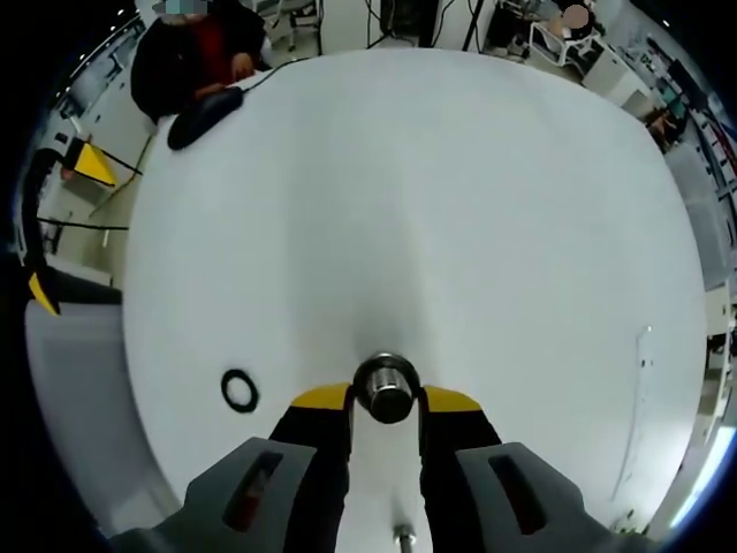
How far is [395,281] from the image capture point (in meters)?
0.160

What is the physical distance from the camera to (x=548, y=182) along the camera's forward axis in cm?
17.8

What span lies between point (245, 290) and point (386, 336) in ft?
0.342

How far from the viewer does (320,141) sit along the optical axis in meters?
0.181

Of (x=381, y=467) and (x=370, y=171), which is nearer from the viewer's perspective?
(x=381, y=467)

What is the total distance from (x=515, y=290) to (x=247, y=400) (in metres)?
0.211

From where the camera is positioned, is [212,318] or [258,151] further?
[258,151]

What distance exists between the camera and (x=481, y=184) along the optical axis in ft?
0.572

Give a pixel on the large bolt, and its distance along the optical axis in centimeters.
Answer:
(386, 377), 10.5 centimeters

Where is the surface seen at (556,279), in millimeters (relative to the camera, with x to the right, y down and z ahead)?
(146, -2, 161)

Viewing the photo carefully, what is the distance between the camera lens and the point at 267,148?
181 millimetres

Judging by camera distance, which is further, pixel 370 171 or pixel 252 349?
pixel 370 171

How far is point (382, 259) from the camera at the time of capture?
162 mm

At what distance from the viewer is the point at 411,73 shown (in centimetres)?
20.2

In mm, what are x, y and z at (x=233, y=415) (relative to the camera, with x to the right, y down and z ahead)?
(-109, 100, 141)

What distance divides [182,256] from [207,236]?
0.033m

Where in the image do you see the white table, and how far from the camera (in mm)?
(461,173), 176 mm

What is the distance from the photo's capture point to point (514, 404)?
144mm

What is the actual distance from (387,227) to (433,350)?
0.291 ft
